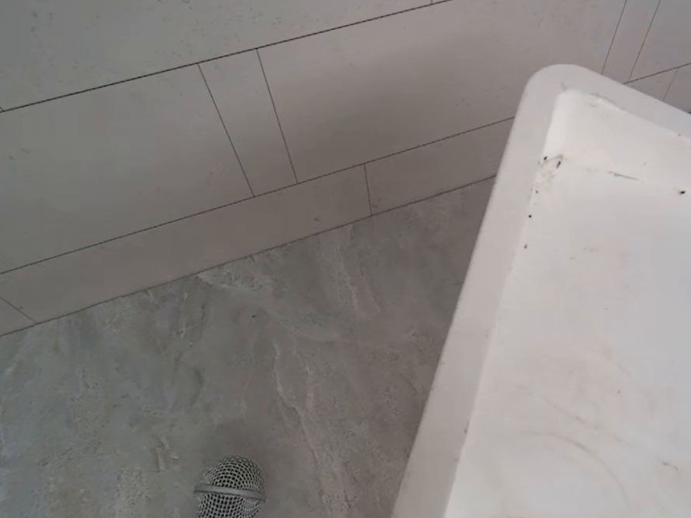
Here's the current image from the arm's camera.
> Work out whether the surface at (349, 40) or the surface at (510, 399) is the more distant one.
surface at (349, 40)
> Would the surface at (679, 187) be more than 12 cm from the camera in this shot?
yes
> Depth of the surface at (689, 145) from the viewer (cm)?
21.2
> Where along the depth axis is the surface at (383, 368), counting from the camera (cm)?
44.7
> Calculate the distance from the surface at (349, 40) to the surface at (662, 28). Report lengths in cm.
29.7
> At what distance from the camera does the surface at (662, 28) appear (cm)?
45.5
